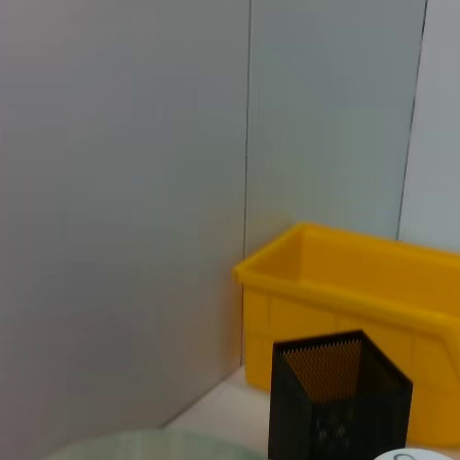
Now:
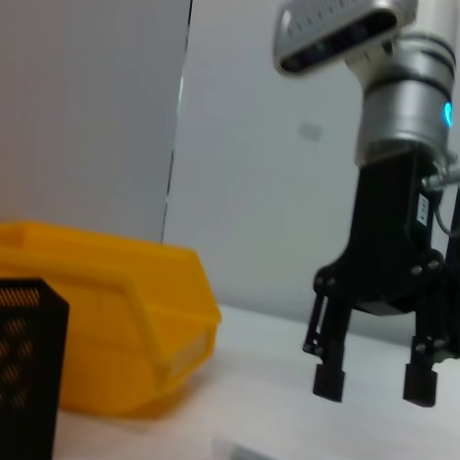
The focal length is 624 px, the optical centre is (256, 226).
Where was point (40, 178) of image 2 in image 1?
[309, 177]
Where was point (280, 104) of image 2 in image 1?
out of view
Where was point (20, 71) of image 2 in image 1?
[293, 81]
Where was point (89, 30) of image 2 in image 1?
[348, 9]
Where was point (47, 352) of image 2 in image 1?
[395, 427]
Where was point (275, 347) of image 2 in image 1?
out of view
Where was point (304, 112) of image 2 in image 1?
out of view
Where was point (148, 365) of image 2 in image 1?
out of view
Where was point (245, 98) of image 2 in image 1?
out of view
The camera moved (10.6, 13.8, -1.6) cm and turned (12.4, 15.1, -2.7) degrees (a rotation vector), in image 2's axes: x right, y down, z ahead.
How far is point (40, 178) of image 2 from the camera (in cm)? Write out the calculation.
In image 1: (309, 177)
Lens distortion: small
With the camera's turn undone = (309, 177) rotated by (-12.4, -15.1, 2.7) degrees = (141, 312)
Disparity in y = 312 − 178 = 134 px
Pixels from centre = 312 − 226 = 86 px
Depth = (focal length × move down − pixels from centre × move ahead) ÷ disparity = (624 × 13.8 − 86 × (-1.6)) ÷ 134 = (8611.2 − (-137.6)) ÷ 134 = 8748.8 ÷ 134 = 65.3 cm
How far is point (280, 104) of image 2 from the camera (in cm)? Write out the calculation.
In image 1: out of view, so can't triangulate
Depth by eye ≈ 87.0 cm
